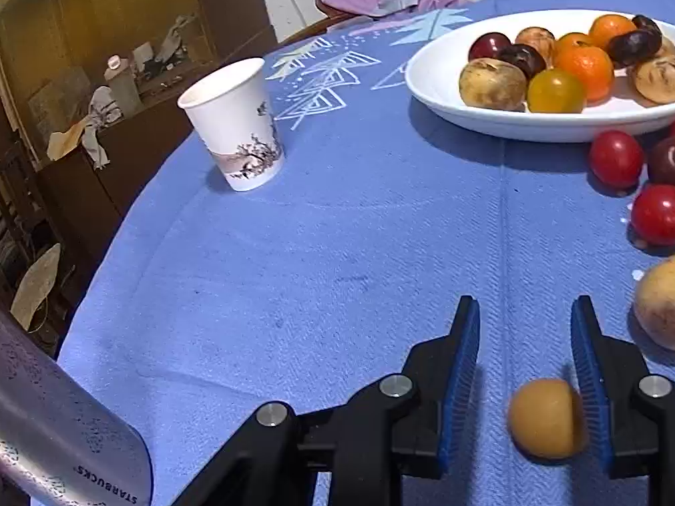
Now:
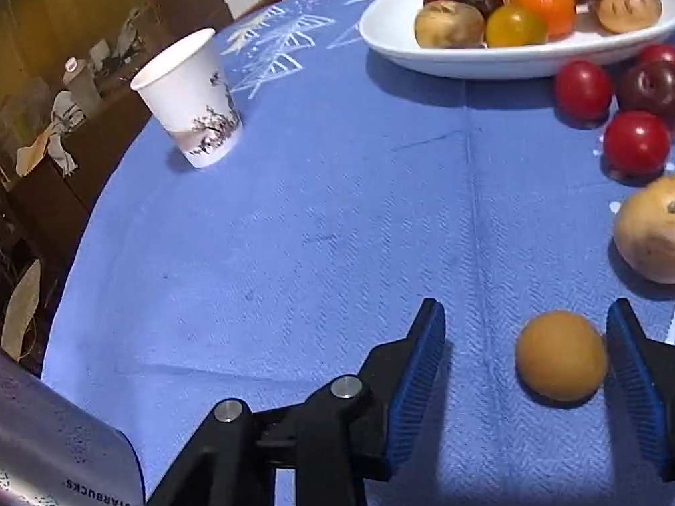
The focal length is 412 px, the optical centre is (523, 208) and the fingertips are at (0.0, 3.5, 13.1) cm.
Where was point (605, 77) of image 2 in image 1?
[638, 147]
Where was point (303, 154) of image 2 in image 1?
[340, 193]
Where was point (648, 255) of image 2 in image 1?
[664, 324]
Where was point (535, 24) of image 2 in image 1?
[574, 89]
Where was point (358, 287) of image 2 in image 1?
[387, 330]
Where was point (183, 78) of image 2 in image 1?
[231, 104]
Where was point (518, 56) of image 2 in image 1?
[557, 121]
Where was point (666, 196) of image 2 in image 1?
out of view
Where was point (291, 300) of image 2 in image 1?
[320, 334]
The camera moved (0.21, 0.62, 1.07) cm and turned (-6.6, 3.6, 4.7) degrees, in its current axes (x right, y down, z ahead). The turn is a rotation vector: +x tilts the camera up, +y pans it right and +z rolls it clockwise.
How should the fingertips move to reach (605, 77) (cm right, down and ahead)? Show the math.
Same point in image 1: (638, 147)
Lens distortion: too large to triangulate
Estimated depth ≈ 20.4 cm
Right of the camera ≈ 4.3 cm
Down from the camera ≈ -6.8 cm
From the fingertips = (right, down, depth) − fingertips = (4.3, -6.8, 20.4) − (0.0, 3.5, 13.1) = (4.3, -10.3, 7.3) cm
Between the fingers? no
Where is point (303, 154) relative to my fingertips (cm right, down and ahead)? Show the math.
Same point in image 1: (340, 193)
Lens distortion: too large to triangulate
Estimated depth ≈ 22.4 cm
Right of the camera ≈ -13.4 cm
Down from the camera ≈ -3.3 cm
From the fingertips = (right, down, depth) − fingertips = (-13.4, -3.3, 22.4) − (0.0, 3.5, 13.1) = (-13.4, -6.8, 9.3) cm
Between the fingers? no
